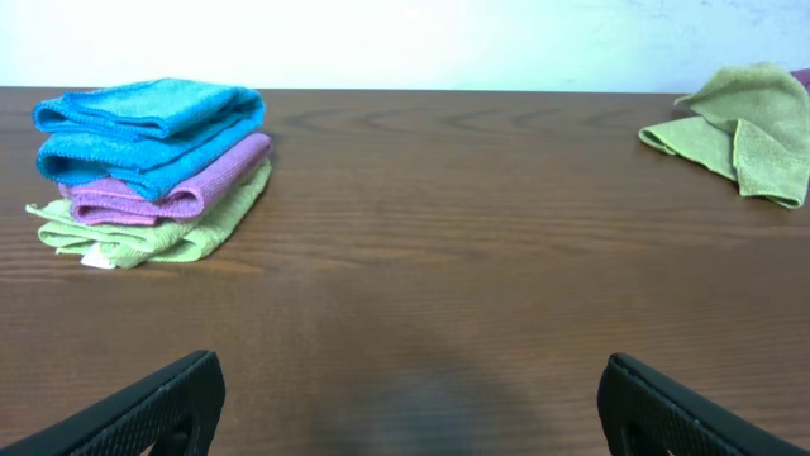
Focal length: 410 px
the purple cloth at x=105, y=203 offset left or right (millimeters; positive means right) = -208
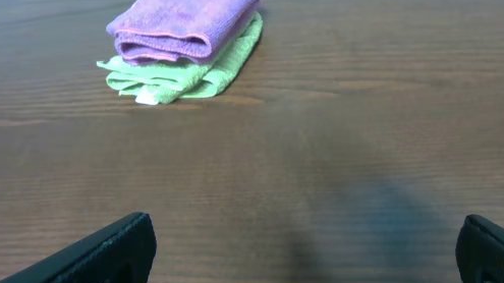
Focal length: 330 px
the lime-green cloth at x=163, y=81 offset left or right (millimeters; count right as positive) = -131
